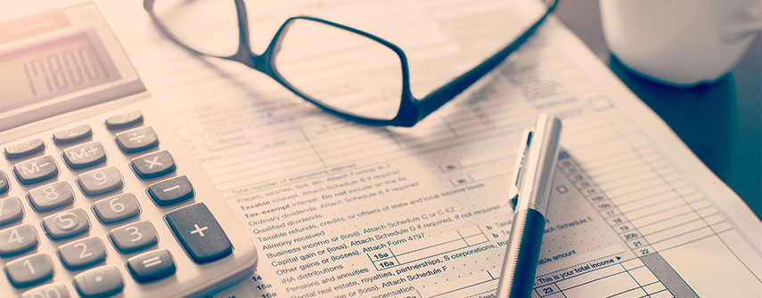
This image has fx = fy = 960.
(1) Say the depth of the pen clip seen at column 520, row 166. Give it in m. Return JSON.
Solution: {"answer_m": 0.363}
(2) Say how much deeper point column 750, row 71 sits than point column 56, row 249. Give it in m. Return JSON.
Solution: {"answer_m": 0.152}
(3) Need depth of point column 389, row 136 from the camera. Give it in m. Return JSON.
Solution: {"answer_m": 0.385}
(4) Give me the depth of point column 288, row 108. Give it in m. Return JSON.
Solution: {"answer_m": 0.394}
